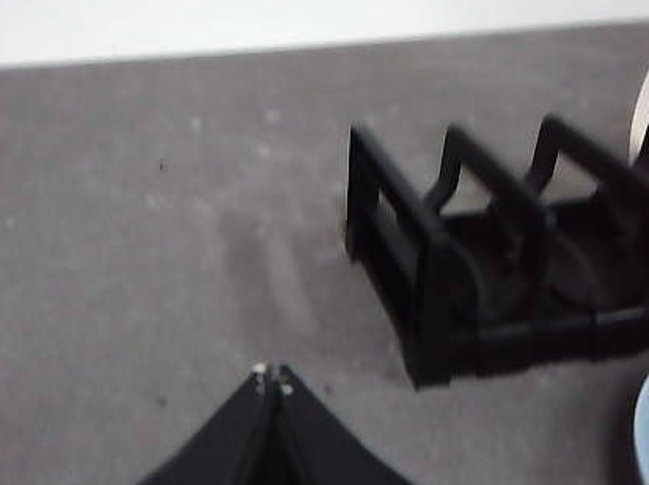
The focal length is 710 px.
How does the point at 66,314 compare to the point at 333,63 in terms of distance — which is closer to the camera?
the point at 66,314

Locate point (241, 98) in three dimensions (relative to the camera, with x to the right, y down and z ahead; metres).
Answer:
(-0.074, -0.129, 0.634)

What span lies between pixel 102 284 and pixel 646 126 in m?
0.327

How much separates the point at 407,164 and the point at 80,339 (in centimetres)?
27.3

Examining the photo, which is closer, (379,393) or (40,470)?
(40,470)

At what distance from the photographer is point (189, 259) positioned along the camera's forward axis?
1.328ft

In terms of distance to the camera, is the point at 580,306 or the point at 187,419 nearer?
the point at 187,419

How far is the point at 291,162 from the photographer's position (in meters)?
0.519

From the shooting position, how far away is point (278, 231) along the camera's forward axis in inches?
17.07

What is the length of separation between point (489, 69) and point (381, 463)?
65.4cm

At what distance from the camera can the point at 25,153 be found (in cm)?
52.8

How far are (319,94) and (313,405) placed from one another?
0.549 m

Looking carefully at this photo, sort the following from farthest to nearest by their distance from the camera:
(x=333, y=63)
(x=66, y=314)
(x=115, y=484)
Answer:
(x=333, y=63), (x=66, y=314), (x=115, y=484)

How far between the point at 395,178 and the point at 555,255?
0.102 meters

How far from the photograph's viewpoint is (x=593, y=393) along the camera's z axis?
319 millimetres

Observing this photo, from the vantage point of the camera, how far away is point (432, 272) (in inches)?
11.43

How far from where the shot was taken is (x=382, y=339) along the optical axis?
13.66 inches

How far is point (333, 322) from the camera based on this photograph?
357 mm

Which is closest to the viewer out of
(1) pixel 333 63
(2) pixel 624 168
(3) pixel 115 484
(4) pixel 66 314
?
(3) pixel 115 484

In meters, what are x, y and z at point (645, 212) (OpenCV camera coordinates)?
(0.138, -0.013, 0.322)

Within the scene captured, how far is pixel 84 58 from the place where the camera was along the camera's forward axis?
0.731 metres

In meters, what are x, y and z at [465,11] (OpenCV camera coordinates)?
(0.154, -0.254, 0.801)

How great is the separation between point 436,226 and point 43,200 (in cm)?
29.4
